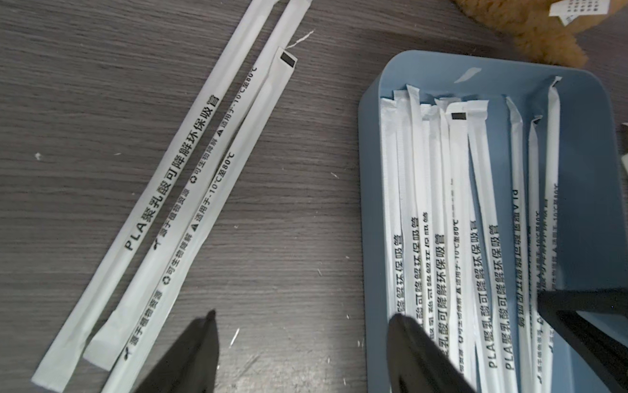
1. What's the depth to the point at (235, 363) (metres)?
About 0.190 metres
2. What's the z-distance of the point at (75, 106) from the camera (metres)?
About 0.161 metres
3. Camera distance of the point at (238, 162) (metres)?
About 0.189 metres
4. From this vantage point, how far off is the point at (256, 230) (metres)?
About 0.193 metres
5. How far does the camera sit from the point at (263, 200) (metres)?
About 0.195 metres
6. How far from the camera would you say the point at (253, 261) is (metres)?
About 0.193 metres
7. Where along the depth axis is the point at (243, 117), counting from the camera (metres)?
About 0.190 metres
